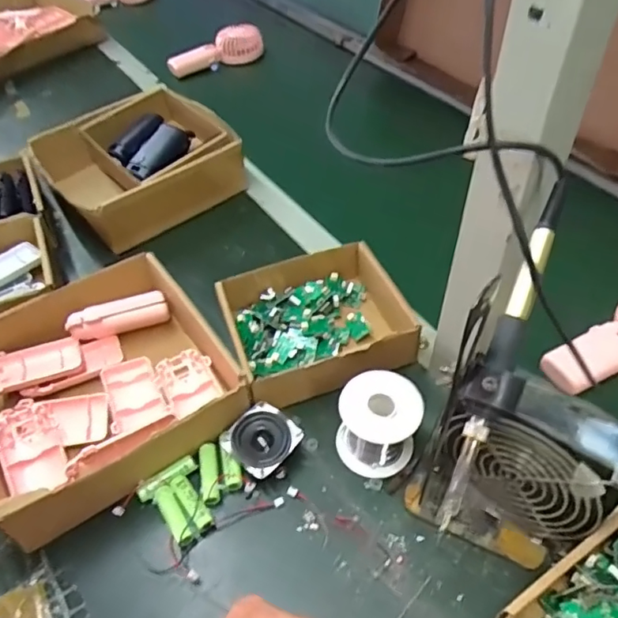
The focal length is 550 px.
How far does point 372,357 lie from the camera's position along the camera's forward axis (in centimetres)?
49.4

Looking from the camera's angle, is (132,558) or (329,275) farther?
(329,275)

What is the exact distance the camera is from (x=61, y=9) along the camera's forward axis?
1.077m

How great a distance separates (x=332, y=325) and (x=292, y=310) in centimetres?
4.5

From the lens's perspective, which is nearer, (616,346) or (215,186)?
(616,346)

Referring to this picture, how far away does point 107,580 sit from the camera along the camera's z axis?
0.414 m

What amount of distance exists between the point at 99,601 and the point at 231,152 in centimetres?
49.5

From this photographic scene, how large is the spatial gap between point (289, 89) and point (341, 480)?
811mm

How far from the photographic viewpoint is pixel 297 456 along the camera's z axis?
1.555 ft

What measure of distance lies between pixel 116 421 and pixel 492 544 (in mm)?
325

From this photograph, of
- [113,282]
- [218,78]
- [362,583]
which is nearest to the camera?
[362,583]

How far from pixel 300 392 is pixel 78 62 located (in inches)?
36.56

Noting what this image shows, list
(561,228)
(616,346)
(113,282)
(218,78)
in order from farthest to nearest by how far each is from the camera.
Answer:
(218,78) → (561,228) → (113,282) → (616,346)

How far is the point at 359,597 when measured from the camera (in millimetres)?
399

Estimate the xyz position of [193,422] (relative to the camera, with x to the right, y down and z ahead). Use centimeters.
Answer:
(-9.5, 9.3, 45.2)

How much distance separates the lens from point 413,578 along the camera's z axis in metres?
0.406

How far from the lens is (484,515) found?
43.2cm

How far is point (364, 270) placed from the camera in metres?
0.578

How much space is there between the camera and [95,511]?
0.442 metres

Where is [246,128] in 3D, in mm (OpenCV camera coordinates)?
(-122, -351, 1073)

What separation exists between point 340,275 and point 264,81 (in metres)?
0.627

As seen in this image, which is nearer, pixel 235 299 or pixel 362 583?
pixel 362 583

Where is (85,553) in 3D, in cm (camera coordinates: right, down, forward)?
(-17.4, 19.1, 43.1)
